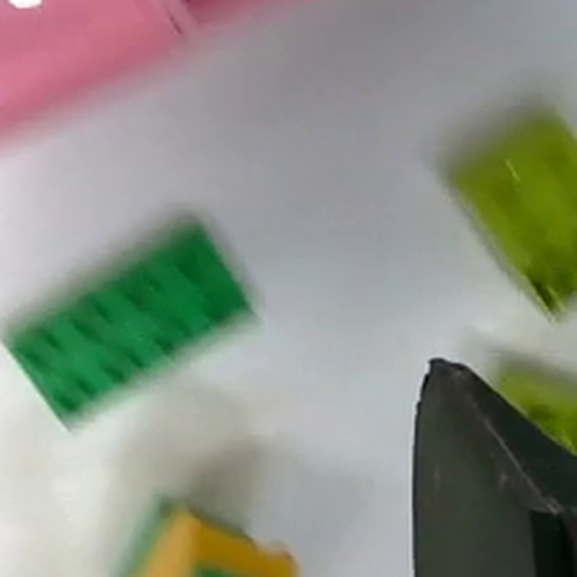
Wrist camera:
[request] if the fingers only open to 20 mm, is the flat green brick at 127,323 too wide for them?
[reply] Yes.
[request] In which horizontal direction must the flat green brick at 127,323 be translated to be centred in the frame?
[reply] Right.
